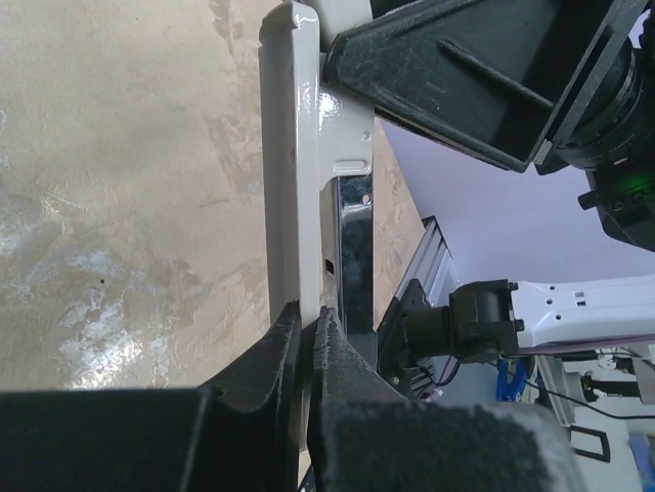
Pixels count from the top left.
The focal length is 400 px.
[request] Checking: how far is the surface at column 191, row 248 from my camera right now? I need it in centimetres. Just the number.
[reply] 29.6
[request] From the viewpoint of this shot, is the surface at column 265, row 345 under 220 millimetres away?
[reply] Yes.
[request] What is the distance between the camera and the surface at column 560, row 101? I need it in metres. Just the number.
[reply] 0.136
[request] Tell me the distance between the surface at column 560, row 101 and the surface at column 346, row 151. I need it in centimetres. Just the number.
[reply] 7.7
